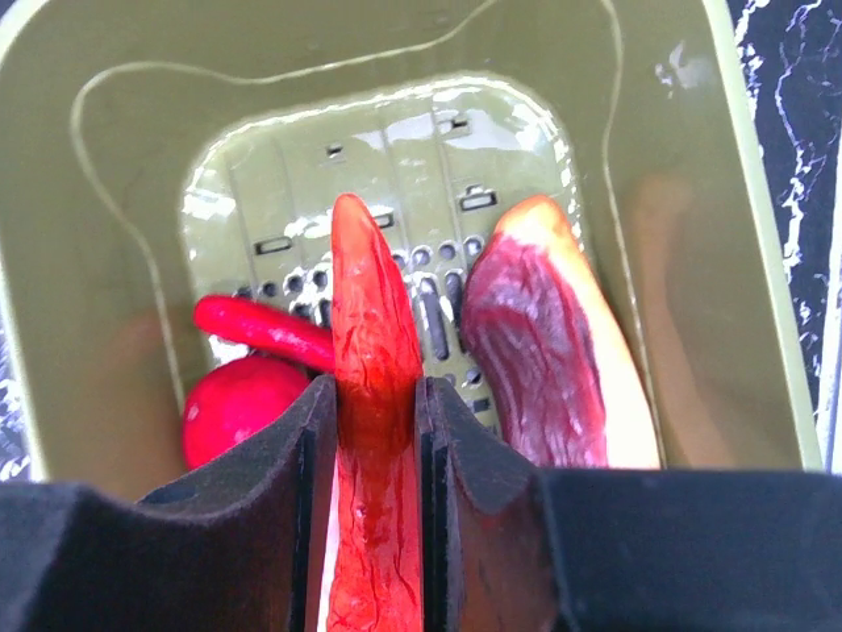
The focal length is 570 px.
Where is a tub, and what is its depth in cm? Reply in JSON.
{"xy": [50, 263], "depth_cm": 22.9}
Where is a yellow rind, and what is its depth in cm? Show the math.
Pixel: (549, 342)
Edge pixels: (487, 379), (616, 323)
Apparent size = sqrt((616 - 487)^2 + (379 - 323)^2) = 141 px
Physical size ≈ 7.8 cm
Distance = focal length * physical size / apparent size = 570 * 7.8 / 141 = 31.5 cm
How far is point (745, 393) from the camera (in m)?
0.227
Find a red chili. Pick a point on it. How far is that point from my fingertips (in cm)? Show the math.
Where the fingertips would meet: at (378, 387), depth ≈ 14.9 cm
Red chili: at (261, 328), depth ≈ 31.8 cm
Forward = object depth - fingertip depth = 31.8 - 14.9 = 16.9 cm
Right of the fingertips ≈ -7.5 cm
Down from the fingertips ≈ -1.3 cm
Distance = sqrt(forward^2 + right^2 + down^2) = sqrt(16.9^2 + (-7.5)^2 + (-1.3)^2) = 18.5 cm
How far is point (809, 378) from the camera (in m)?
0.361
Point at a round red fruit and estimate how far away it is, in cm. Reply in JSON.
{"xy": [238, 402], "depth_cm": 28.0}
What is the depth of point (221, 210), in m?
0.347
